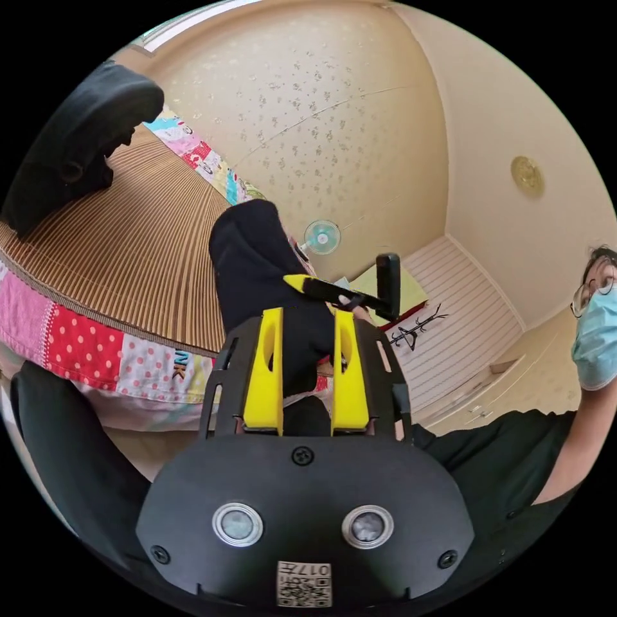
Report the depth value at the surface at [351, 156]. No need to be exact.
~1.7 m
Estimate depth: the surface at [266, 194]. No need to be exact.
~1.9 m
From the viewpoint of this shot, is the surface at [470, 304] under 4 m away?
yes
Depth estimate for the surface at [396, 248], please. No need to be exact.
~3.2 m
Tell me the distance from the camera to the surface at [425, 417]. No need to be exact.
~2.4 m
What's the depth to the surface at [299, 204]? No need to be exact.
~2.1 m
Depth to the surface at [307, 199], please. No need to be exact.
~2.1 m
